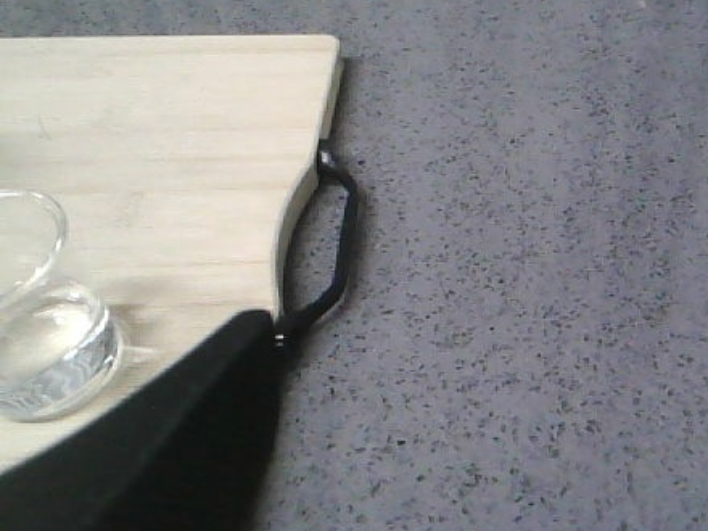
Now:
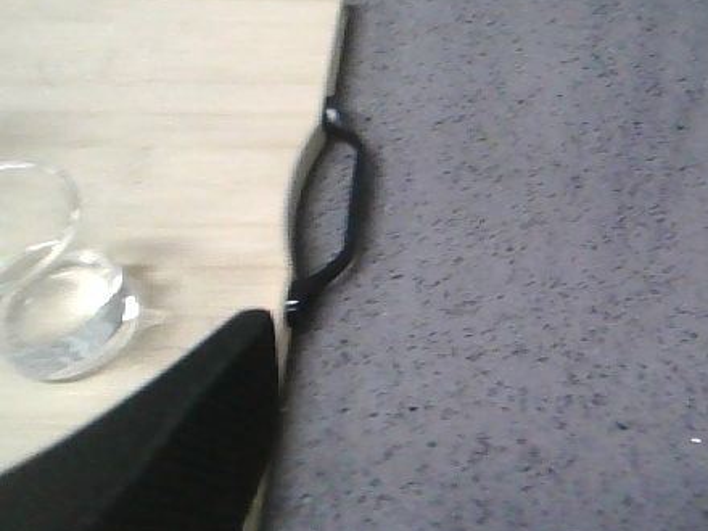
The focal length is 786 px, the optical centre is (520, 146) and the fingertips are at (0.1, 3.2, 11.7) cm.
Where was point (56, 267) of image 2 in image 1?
[41, 304]
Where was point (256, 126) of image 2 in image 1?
[250, 168]
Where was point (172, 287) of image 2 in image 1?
[158, 325]
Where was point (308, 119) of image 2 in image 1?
[301, 160]
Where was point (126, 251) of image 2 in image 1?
[113, 292]
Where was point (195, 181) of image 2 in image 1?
[186, 222]
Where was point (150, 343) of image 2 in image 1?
[133, 380]
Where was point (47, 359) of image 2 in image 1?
[25, 396]
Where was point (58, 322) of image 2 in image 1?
[39, 358]
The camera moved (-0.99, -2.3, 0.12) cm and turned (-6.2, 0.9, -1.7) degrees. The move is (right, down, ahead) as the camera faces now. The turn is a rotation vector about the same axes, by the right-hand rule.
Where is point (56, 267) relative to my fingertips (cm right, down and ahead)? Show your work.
Same point in image 1: (41, 304)
Lens distortion: small
Corrected for the turn = (41, 304) rotated by (6.2, -0.9, 1.7) degrees = (28, 204)
Disparity in y = 204 - 267 = -63 px
Pixels from centre = 204 - 146 = 58 px
Depth = (focal length · move down - pixels from centre · move ahead) / disparity = (786 · (-2.3) - 58 · 0.12) / (-63) = (-1807.8 - 6.96) / (-63) = -1814.76 / (-63) = 28.8 cm
Right of the camera ≈ -16.8 cm
Down from the camera ≈ 4.4 cm
Offset = (right, down, depth) - fingertips = (-16.8, 4.4, 28.8) - (0.1, 3.2, 11.7) = (-16.9, 1.2, 17.1) cm
Would closing now pinch that exact spot? no
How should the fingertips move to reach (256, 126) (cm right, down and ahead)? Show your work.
Same point in image 1: (250, 168)
Lens distortion: small
Corrected for the turn = (250, 168) rotated by (6.2, -0.9, 1.7) degrees = (236, 74)
Disparity in y = 74 - 126 = -52 px
Pixels from centre = 74 - 146 = -72 px
Depth = (focal length · move down - pixels from centre · move ahead) / disparity = (786 · (-2.3) - (-72) · 0.12) / (-52) = (-1807.8 - (-8.64)) / (-52) = -1799.16 / (-52) = 34.6 cm
Right of the camera = (x - centre x) · depth / focal length = (256 - 520) · 34.6 / 786 = -11.6 cm
Down from the camera = (y - centre y) · depth / focal length = (126 - 146) · 34.6 / 786 = -0.9 cm
Offset = (right, down, depth) - fingertips = (-11.6, -0.9, 34.6) - (0.1, 3.2, 11.7) = (-11.7, -4.1, 22.9) cm
Would closing now pinch that exact spot? no
